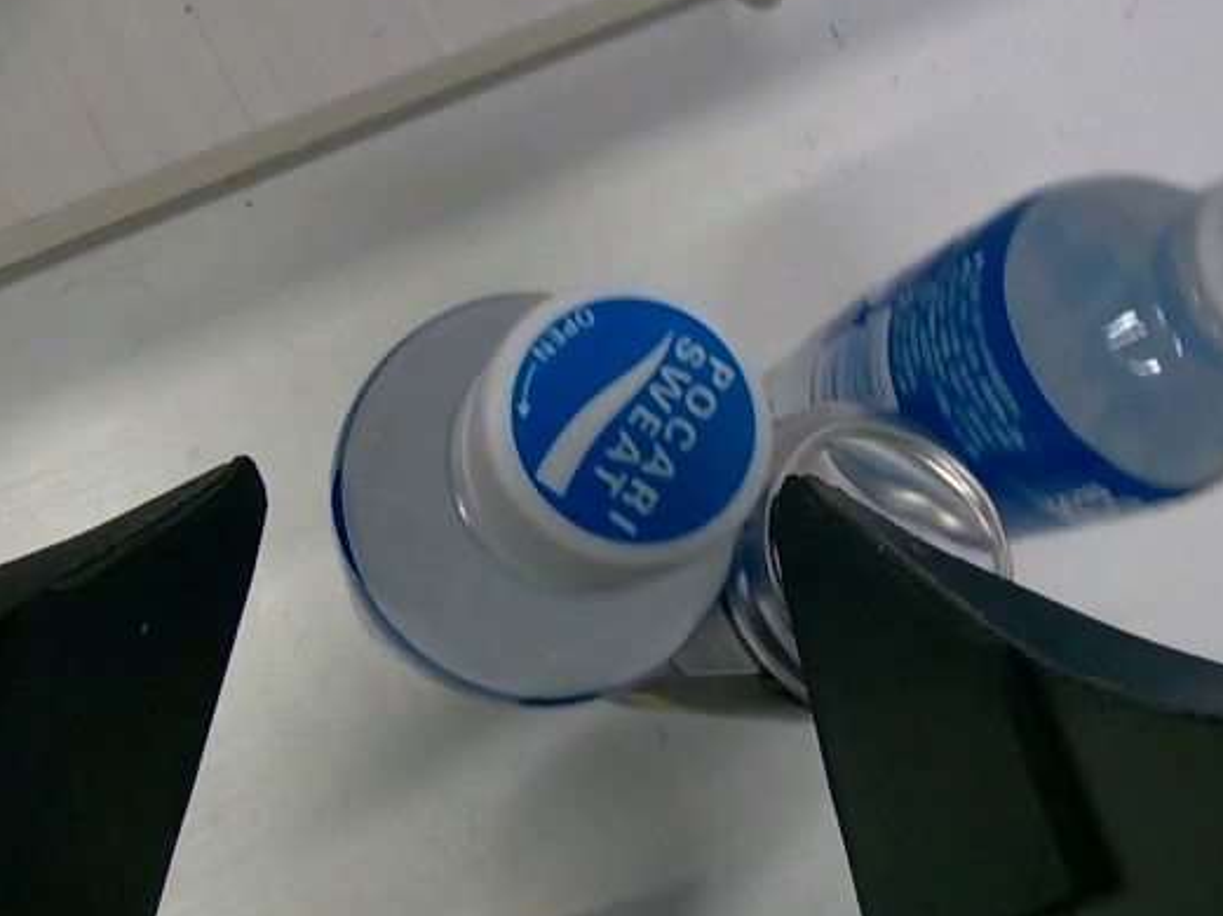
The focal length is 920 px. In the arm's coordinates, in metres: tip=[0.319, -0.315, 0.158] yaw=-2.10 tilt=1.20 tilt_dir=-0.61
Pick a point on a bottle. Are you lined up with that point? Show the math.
Bottle: pixel (1102, 346)
Where the gripper would land if lowered straight down: (516, 490)
Gap right in the picture ≈ 0.088 m
Gap up in the picture ≈ 0.021 m
Picture right, in the arm's axes = (cos(yaw), sin(yaw)) = (cos(-2.10), sin(-2.10)) = (-0.505, -0.863)
Picture up, in the arm's axes = (-sin(yaw), cos(yaw)) = (0.863, -0.505)
Move = gap right × picture right + gap up × picture up = 0.088 × (-0.505, -0.863) + 0.021 × (0.863, -0.505) = (-0.026, -0.087) m
Goal = tip + move = (0.319, -0.315) + (-0.026, -0.087) = (0.293, -0.402) m
Length of the move = √((-0.026)² + (-0.087)²) = 0.091 m
Lined up (within 0.02 m)? 0.091 ≥ 0.02, so no
